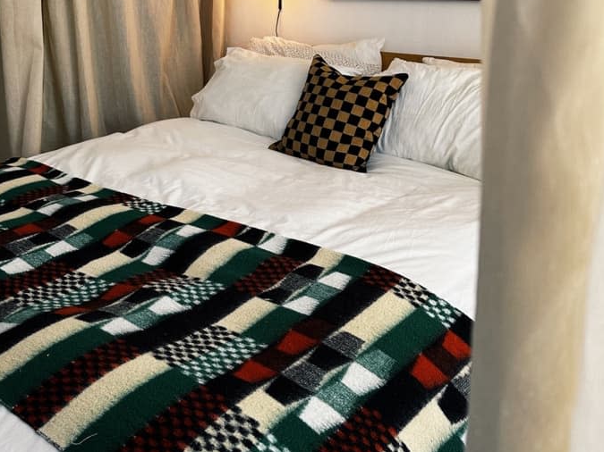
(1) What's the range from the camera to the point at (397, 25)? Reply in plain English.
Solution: Looking through the camera, the point at (397, 25) is about 4094 mm away.
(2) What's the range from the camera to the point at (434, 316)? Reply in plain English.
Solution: Looking through the camera, the point at (434, 316) is about 2394 mm away.
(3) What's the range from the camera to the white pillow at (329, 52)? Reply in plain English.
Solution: Looking through the camera, the white pillow at (329, 52) is about 3971 mm away.
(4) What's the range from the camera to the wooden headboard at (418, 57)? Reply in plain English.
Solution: Looking through the camera, the wooden headboard at (418, 57) is about 3928 mm away.
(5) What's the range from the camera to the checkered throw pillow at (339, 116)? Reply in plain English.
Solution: Looking through the camera, the checkered throw pillow at (339, 116) is about 3405 mm away.
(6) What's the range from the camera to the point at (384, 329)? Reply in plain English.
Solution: Looking through the camera, the point at (384, 329) is about 2318 mm away.
